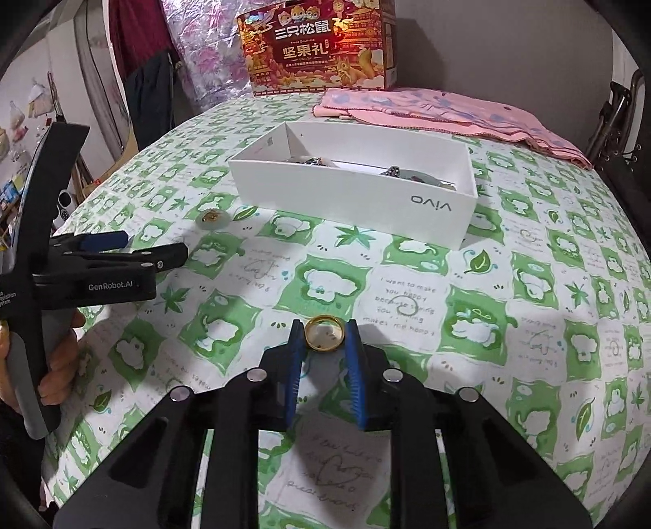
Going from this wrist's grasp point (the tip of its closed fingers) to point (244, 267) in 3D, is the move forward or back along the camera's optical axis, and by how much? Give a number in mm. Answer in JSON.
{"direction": "forward", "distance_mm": 34}

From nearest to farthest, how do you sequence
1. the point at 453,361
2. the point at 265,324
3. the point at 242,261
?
the point at 453,361
the point at 265,324
the point at 242,261

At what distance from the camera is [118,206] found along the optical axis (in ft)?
0.851

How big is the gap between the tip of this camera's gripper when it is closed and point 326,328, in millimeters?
4

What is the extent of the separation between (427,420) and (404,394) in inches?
0.50

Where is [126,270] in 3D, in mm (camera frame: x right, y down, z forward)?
(-103, 2, 100)

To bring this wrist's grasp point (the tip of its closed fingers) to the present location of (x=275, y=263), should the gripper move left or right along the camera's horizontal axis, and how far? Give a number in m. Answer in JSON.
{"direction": "left", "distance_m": 0.033}

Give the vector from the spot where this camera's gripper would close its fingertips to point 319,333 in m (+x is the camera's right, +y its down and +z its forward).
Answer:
(-0.004, -0.002, 0.000)

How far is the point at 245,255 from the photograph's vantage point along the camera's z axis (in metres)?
0.172

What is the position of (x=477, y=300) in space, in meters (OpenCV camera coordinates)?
(0.092, 0.020, 0.129)

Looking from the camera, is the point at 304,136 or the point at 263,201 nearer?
the point at 263,201

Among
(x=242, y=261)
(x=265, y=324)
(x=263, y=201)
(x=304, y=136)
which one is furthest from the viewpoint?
(x=304, y=136)

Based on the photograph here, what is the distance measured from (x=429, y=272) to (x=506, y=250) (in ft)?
0.236

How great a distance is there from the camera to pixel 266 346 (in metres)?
0.126

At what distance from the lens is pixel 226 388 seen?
69mm

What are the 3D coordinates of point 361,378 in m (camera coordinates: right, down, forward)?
(0.013, 0.038, 0.078)

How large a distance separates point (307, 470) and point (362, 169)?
240 mm

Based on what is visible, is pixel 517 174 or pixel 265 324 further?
pixel 517 174

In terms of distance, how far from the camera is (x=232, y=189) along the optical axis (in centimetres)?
23.2

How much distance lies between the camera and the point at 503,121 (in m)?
0.320

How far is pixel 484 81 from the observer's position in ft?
1.454

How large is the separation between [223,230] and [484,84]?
2.514 ft

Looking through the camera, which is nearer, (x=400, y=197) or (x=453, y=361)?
(x=453, y=361)

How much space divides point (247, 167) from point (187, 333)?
128mm

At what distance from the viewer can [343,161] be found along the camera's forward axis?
24.3 cm

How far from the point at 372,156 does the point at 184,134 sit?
17.35 inches

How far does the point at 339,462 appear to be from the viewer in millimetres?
85
